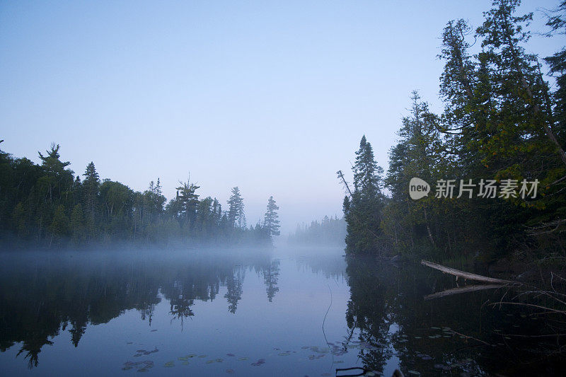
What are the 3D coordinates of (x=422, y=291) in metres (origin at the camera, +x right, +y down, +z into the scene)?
(7.40, 5.46, 14.70)

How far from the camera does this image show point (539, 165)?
38.1ft

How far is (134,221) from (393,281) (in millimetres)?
59713

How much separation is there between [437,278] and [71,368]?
21073 millimetres

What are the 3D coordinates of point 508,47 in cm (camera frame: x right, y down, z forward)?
(1021, -638, 1252)

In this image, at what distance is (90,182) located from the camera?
53.9 meters

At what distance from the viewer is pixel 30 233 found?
42531 mm

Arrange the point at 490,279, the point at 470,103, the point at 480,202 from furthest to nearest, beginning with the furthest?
1. the point at 480,202
2. the point at 470,103
3. the point at 490,279

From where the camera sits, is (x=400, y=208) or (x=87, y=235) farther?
(x=87, y=235)

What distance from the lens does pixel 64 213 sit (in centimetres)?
4725

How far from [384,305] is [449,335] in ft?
13.9

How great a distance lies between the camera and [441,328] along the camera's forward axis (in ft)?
26.5

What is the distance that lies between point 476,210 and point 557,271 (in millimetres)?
8262

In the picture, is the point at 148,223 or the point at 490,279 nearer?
the point at 490,279

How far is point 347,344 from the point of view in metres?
7.09

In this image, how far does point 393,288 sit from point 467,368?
10946mm

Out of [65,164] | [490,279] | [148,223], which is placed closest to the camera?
[490,279]

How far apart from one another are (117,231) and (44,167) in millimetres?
17377

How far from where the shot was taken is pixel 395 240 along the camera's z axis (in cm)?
3591

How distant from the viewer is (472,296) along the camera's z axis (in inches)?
533

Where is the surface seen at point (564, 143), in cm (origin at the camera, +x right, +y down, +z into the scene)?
(1371, -217, 1347)

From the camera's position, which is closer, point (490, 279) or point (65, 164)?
point (490, 279)

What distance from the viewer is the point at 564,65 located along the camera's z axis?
1911 cm
